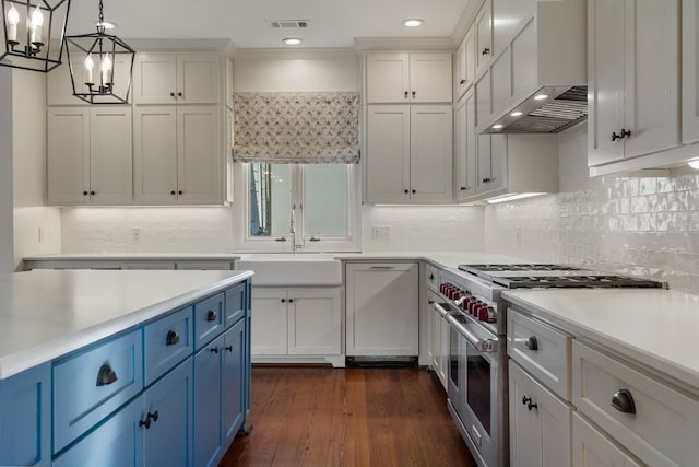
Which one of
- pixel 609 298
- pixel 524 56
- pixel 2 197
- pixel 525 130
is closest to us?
pixel 609 298

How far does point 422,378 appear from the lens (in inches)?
142

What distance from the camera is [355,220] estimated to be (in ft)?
14.5

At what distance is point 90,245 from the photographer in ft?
14.6

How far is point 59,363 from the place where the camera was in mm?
1016

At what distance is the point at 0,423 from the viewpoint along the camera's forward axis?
84 centimetres

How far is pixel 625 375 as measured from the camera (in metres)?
1.06

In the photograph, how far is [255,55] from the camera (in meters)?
4.36

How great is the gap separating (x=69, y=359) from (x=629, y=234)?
2.14m

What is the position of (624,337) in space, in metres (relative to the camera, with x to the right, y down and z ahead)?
(0.61, 0.23, 1.08)

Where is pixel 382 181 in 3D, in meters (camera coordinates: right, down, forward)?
(0.28, -0.45, 4.11)

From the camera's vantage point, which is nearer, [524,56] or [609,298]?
[609,298]

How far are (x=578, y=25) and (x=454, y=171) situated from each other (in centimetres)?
218

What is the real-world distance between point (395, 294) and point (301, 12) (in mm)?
2259

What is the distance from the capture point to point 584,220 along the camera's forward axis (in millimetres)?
2512

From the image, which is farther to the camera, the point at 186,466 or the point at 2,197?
the point at 2,197

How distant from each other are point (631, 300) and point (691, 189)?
486 mm

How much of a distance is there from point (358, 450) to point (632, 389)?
1.72 metres

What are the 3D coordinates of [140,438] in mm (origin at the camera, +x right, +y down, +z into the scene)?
(-594, 580, 1369)

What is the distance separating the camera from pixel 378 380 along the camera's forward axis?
11.8ft

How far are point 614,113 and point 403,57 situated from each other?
2.74m

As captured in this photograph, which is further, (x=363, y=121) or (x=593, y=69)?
(x=363, y=121)

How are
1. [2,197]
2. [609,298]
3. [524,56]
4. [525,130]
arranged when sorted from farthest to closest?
1. [2,197]
2. [525,130]
3. [524,56]
4. [609,298]
